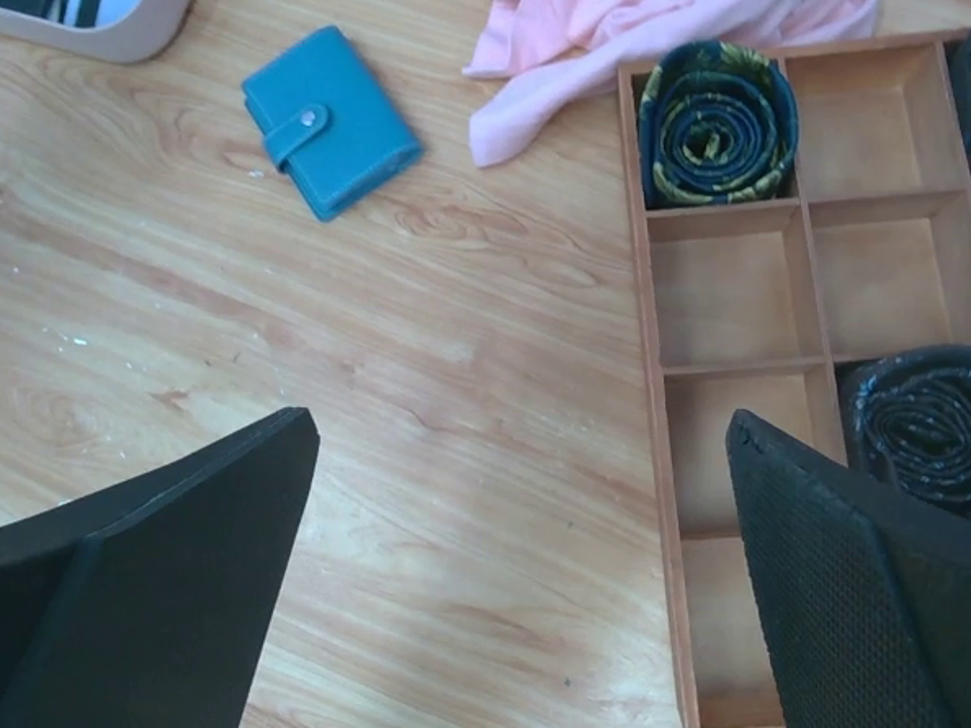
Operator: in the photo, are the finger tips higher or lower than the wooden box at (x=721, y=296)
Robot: Lower.
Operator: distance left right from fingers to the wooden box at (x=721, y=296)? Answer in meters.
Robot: 0.108 m right.
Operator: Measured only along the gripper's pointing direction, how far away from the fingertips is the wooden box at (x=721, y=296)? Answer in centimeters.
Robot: 19.4 cm.
